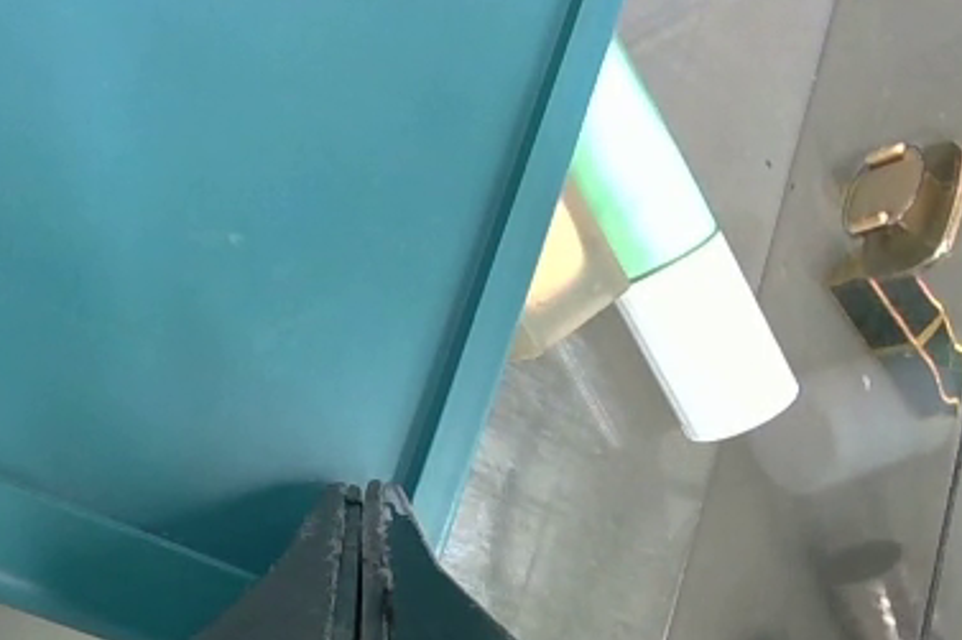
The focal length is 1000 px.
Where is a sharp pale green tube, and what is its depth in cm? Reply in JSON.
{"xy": [690, 309], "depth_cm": 24.1}
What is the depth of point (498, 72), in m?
0.18
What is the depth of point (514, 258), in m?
0.17
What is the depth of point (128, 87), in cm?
14.9
